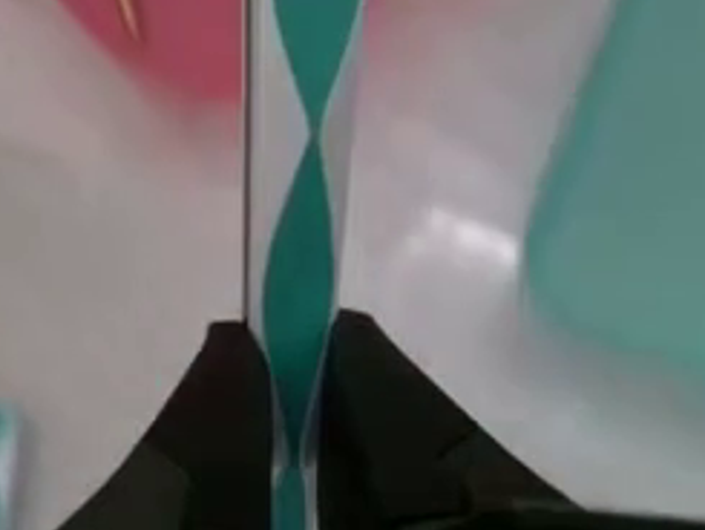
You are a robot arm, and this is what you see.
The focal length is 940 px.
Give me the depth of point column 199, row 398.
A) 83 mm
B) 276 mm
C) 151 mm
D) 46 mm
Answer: A) 83 mm
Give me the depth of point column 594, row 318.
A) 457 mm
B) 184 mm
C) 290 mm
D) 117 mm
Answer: C) 290 mm
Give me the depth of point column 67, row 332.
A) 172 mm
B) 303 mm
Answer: B) 303 mm
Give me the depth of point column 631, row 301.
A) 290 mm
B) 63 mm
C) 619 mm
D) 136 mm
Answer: A) 290 mm
